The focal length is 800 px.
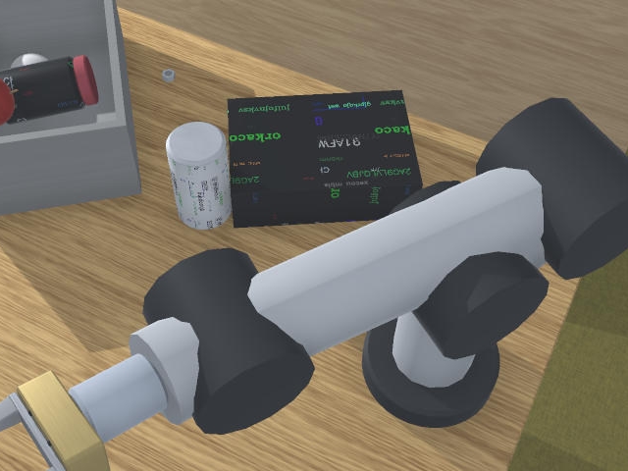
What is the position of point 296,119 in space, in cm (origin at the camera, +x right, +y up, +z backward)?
(-2.1, 14.1, -97.6)

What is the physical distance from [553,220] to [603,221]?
37 mm

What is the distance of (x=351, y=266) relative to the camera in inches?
25.33

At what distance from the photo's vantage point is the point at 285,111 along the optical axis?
984mm

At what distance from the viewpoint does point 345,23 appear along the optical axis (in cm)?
143.1

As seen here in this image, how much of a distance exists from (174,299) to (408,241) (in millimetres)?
194

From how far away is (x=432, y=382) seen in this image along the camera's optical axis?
791 millimetres

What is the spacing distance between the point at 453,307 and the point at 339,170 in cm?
32.6

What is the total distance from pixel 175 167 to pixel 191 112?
21.8 centimetres

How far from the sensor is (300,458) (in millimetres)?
790

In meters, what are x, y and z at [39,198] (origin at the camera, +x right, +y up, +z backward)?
(-0.328, 0.044, -0.950)

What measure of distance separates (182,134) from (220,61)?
28.6 cm

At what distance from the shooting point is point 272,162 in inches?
36.77

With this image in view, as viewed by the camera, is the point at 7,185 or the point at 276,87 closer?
the point at 7,185

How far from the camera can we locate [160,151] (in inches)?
40.37

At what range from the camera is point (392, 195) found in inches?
36.68

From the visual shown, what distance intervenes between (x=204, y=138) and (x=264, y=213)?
11.9 centimetres

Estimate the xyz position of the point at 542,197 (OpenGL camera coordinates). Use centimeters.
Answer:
(18.3, 3.0, -65.1)

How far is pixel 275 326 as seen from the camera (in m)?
0.633
